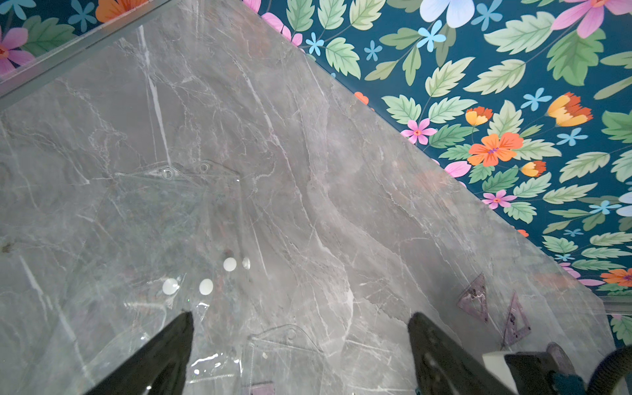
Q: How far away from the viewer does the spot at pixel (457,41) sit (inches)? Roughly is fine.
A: 13 inches.
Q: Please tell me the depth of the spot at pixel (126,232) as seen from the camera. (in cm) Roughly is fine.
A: That's 20 centimetres.
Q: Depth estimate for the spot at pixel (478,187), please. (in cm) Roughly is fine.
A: I'd estimate 49 centimetres.
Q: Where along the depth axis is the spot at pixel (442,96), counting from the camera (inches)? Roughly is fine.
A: Somewhere near 15 inches.
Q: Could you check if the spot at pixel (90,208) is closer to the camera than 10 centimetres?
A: No
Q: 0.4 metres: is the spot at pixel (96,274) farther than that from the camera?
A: No
